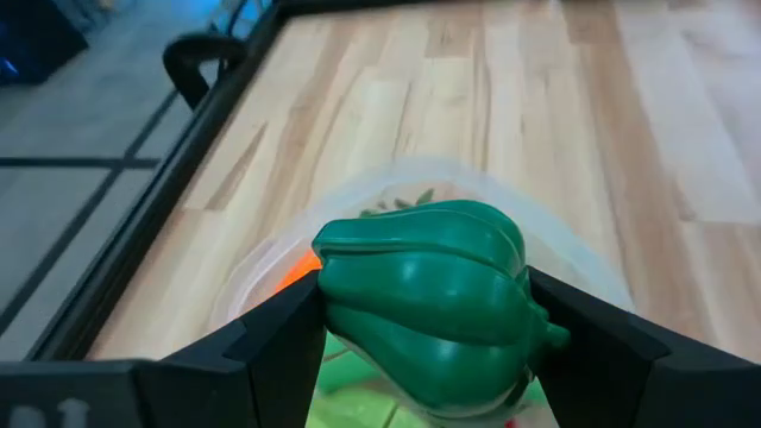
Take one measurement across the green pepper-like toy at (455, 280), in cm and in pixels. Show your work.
True size: about 4.7 cm
Edge pixels: (375, 367), (511, 220)
Size in the image = sqrt((511 - 375)^2 + (367 - 220)^2) = 200 px
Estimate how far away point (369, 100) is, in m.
0.350
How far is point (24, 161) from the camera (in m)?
1.962
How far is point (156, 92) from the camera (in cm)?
212.4
